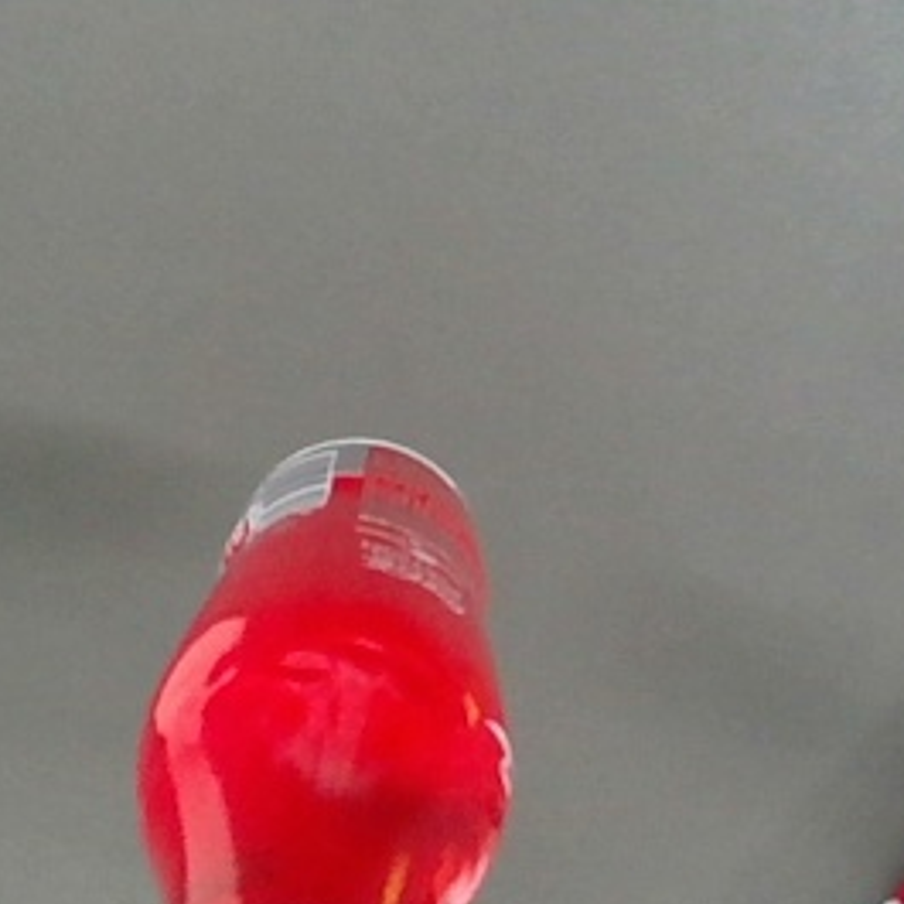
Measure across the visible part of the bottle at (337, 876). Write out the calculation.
Physical size ~ 4.1 cm
Opposite edges: (152, 862), (475, 887)
Apparent size = sqrt((475 - 152)**2 + (887 - 862)**2) = 324 px
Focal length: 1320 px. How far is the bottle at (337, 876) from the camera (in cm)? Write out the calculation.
Distance from the camera = focal length * physical size / apparent size = 1320 * 4.1 / 324 = 16.7 cm
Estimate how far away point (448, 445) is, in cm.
51.6
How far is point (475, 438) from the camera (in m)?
0.515
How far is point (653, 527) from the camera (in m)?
0.524
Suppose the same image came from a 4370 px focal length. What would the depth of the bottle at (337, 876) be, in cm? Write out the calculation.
Distance from the camera = focal length * physical size / apparent size = 4370 * 4.1 / 324 = 55.3 cm
